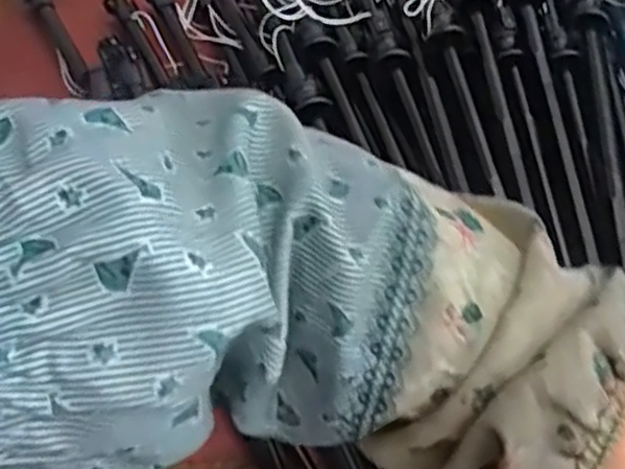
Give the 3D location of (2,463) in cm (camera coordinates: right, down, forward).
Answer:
(-7.4, 5.4, 21.3)

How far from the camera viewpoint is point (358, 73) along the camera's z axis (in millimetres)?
574

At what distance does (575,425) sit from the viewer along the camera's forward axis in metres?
0.241

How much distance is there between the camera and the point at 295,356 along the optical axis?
263mm

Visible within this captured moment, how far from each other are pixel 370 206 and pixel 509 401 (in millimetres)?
70

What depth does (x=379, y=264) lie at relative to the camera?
0.243 meters

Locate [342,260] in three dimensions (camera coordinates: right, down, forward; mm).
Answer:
(9, 7, 237)

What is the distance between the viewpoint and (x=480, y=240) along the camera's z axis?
25.8 cm

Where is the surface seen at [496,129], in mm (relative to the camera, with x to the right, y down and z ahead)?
(114, -65, 488)

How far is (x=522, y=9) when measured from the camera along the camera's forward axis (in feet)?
1.778

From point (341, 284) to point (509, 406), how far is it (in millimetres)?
60

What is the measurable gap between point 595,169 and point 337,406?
28.7 centimetres

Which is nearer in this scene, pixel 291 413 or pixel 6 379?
pixel 6 379

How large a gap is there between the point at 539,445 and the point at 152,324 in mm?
120

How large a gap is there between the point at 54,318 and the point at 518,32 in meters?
0.421

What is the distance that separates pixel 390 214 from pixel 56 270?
9.7 cm

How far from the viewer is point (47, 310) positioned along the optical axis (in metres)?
0.196

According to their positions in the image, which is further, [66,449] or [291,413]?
[291,413]

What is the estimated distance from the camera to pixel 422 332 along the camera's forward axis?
0.804 feet

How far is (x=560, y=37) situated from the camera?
527 mm

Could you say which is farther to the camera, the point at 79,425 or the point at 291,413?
the point at 291,413
